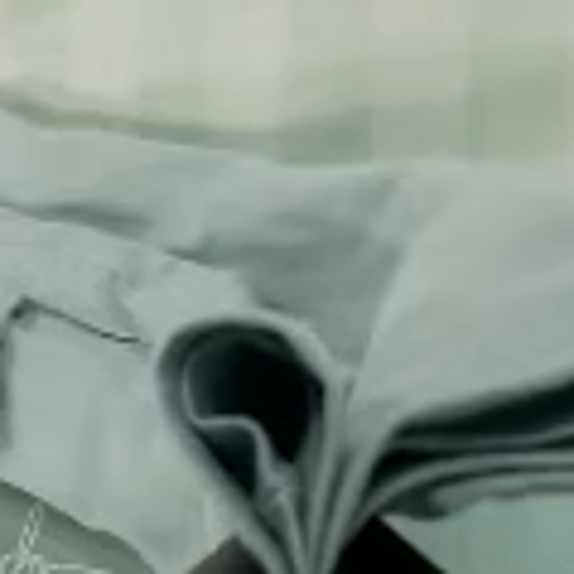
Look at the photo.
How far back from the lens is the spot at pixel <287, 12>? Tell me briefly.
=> That's 458mm.
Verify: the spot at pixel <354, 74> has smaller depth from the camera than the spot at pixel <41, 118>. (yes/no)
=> yes
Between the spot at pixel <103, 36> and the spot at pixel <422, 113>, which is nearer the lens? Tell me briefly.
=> Looks like the spot at pixel <422, 113>.
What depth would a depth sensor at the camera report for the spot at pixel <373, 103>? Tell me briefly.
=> It's about 435mm away.
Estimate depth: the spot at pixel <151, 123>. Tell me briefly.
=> Somewhere near 494mm.
